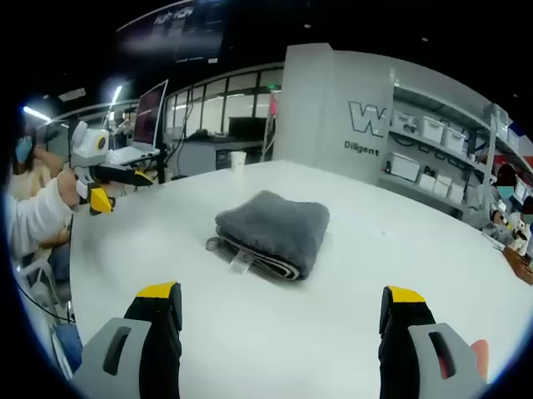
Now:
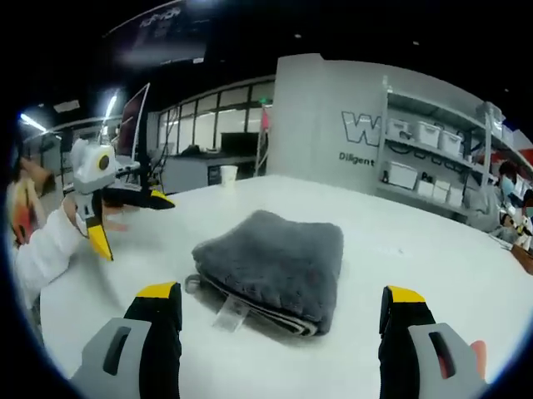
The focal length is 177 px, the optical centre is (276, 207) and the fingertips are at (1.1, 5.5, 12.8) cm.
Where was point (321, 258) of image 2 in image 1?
[307, 226]
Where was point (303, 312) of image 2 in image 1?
[289, 258]
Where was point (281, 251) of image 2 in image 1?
[278, 219]
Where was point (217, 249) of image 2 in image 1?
[233, 216]
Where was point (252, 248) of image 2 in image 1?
[258, 216]
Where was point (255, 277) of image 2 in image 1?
[259, 234]
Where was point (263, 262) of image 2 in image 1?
[265, 225]
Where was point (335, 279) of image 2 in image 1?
[317, 243]
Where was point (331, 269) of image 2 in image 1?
[314, 235]
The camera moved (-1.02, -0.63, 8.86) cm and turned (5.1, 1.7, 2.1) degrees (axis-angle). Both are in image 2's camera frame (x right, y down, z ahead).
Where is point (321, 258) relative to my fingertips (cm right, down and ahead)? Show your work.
Match in image 1: (307, 226)
Lens distortion: too large to triangulate
Depth: about 20.4 cm
Right of the camera: about 5.5 cm
Down from the camera: about 6.3 cm
From the fingertips = (right, down, depth) - fingertips = (5.5, 6.3, 20.4) - (1.1, 5.5, 12.8) = (4.4, 0.8, 7.6) cm
Would closing now pinch that exact spot? no
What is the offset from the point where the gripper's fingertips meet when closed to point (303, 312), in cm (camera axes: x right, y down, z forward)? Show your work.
Match in image 1: (289, 258)
Lens distortion: too large to triangulate
Depth: about 13.9 cm
Right of the camera: about 2.5 cm
Down from the camera: about 9.6 cm
From the fingertips = (right, down, depth) - fingertips = (2.5, 9.6, 13.9) - (1.1, 5.5, 12.8) = (1.4, 4.1, 1.1) cm
Would closing now pinch that exact spot? no
